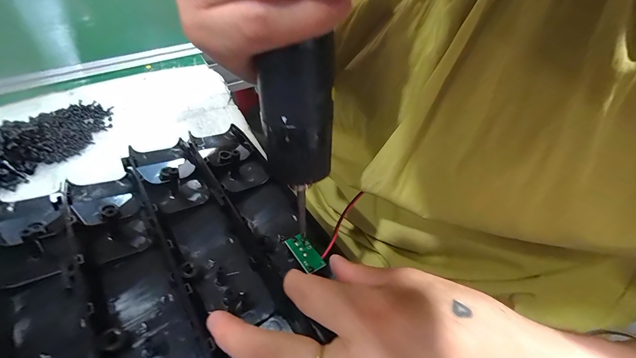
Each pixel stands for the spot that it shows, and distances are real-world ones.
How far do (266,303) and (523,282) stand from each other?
182mm

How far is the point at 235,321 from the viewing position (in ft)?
0.448

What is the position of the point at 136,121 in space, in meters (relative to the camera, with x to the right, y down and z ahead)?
(-0.204, -0.065, 0.317)

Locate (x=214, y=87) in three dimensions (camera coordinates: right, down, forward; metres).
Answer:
(-0.137, -0.121, 0.372)

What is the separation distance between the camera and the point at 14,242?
20.6 cm

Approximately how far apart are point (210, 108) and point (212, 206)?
14.8cm

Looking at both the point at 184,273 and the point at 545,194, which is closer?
the point at 545,194

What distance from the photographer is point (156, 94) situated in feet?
1.157

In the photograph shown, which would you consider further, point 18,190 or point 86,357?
point 18,190

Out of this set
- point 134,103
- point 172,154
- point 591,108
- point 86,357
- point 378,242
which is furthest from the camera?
point 134,103

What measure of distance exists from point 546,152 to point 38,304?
30.2 centimetres

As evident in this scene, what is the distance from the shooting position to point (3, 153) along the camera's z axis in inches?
10.44

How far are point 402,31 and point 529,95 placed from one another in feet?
0.215

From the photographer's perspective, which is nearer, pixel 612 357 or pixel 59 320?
pixel 612 357

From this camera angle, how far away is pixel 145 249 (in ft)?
0.695

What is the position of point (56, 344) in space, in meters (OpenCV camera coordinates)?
(-0.159, 0.101, 0.172)

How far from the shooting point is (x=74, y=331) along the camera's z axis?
177 millimetres

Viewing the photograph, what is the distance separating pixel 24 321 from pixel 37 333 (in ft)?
0.041

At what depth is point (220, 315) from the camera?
0.142 metres

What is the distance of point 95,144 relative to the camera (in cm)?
29.3

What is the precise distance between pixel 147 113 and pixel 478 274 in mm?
366

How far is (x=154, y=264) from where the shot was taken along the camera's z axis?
0.676 ft

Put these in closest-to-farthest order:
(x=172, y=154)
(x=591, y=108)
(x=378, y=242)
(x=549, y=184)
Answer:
(x=591, y=108), (x=549, y=184), (x=378, y=242), (x=172, y=154)
